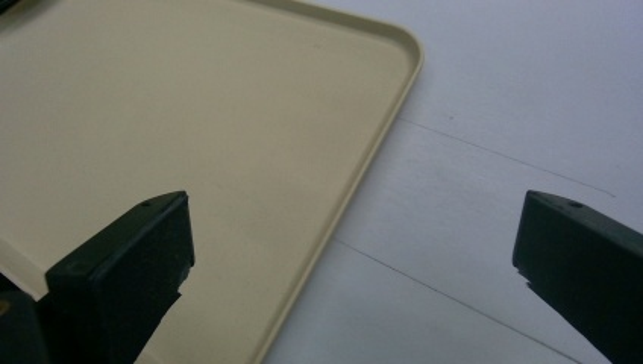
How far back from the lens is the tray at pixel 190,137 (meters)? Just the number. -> 0.239
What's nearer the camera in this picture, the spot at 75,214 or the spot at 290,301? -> spot at 290,301
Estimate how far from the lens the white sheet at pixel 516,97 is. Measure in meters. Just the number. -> 0.234
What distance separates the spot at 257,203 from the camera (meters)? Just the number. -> 0.212
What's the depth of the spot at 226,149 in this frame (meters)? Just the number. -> 0.232
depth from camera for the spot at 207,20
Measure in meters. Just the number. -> 0.296
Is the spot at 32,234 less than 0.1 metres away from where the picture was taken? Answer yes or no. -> No
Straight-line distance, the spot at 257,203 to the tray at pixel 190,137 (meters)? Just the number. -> 0.076
